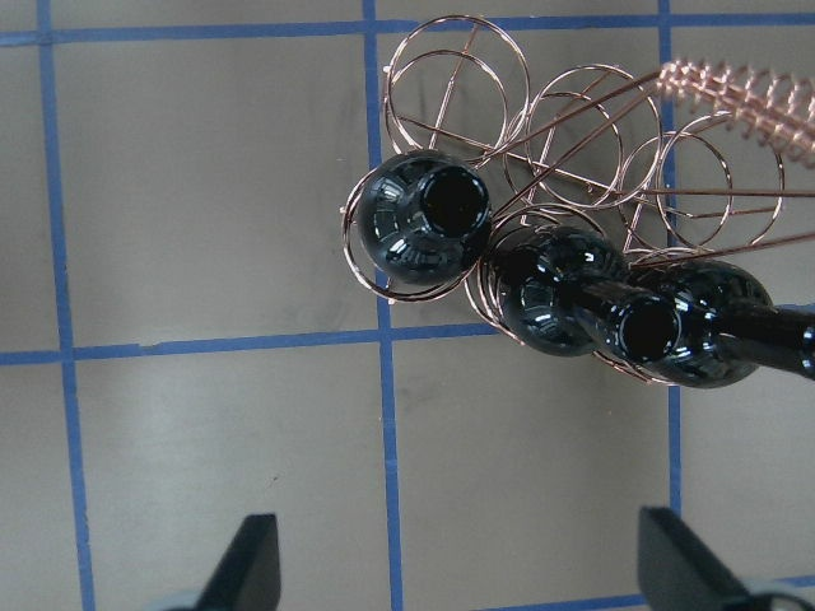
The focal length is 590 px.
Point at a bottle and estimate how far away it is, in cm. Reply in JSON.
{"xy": [423, 217], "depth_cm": 21.4}
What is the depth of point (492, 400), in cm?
48.0
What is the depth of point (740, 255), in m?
0.487
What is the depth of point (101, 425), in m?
0.458
